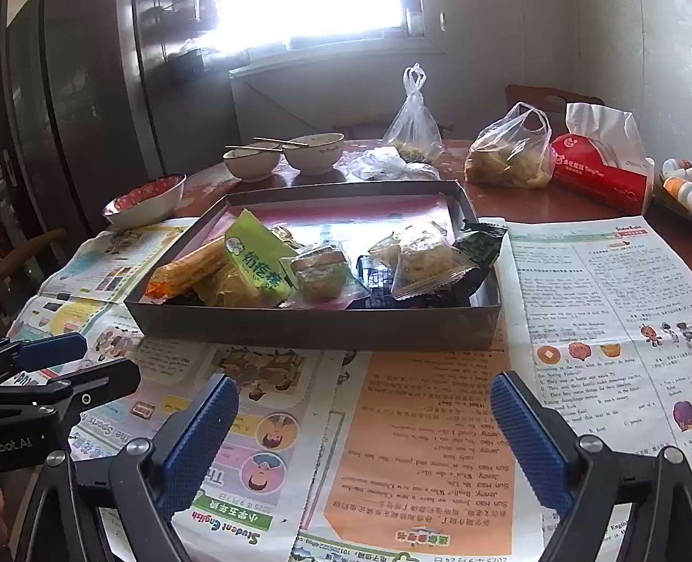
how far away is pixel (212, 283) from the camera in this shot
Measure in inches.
roughly 10.4 in

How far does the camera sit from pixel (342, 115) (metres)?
roughly 1.293 m

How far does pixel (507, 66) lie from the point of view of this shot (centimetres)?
roughly 103.4 cm

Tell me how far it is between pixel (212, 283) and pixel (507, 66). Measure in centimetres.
roughly 139.7 cm

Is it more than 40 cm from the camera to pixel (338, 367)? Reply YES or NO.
NO

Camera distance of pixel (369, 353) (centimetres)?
roughly 22.8 cm

